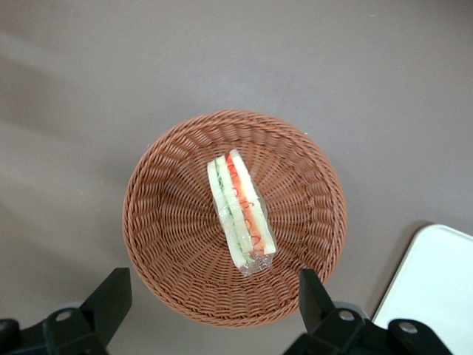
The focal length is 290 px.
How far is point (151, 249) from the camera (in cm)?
40.1
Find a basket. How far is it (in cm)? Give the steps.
Position in the image: (170, 237)
Endpoints: (156, 295), (311, 140)
Size in pixels = √((311 − 156)² + (295 − 140)²) = 219 px
True size ≈ 29.1 cm
Distance from the camera = focal length × true size / size in pixels = 290 × 29.1 / 219 = 38.5 cm
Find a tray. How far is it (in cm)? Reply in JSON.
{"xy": [436, 288], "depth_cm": 43.5}
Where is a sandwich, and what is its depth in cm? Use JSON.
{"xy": [240, 214], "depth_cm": 32.0}
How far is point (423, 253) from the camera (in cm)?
42.7
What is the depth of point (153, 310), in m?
0.447
